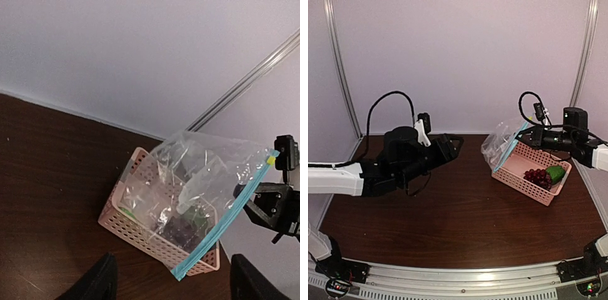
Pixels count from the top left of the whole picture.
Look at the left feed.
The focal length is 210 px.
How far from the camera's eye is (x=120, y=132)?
2.098 ft

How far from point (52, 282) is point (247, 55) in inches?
31.98

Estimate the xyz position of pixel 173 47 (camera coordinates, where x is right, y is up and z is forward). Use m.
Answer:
(0.059, 0.282, 0.531)

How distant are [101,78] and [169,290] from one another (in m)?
0.544

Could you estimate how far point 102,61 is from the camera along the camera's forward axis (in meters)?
0.496

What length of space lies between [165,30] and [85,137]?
34.1 centimetres

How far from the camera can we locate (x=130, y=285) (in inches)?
13.48

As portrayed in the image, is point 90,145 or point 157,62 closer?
point 90,145

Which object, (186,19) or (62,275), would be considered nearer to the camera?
(62,275)

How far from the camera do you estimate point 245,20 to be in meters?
0.506

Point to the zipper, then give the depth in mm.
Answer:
(228, 215), 214 mm

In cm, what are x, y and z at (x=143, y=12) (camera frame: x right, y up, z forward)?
(-2.3, 32.4, 42.5)

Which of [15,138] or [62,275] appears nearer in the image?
[62,275]

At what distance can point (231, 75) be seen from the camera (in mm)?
686

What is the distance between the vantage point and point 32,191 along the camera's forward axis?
335mm

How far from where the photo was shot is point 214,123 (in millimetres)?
809

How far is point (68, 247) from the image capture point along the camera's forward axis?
31.8cm

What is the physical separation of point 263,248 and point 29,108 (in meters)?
0.786
